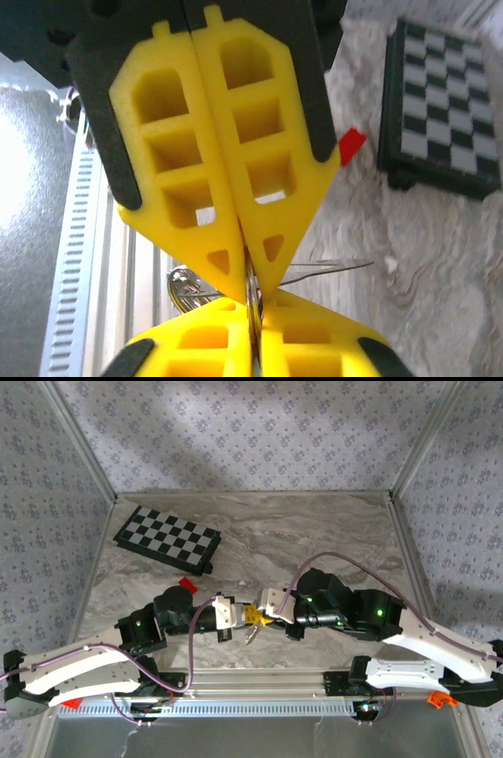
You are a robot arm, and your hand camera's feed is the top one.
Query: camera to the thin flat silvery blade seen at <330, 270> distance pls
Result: 39.6cm.
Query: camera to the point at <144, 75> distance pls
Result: 6.4cm.
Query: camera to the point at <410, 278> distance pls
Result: 41.1cm.
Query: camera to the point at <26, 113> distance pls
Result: 44.0cm.
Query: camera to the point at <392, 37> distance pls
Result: 61.9cm.
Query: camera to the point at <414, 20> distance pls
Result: 74.4cm.
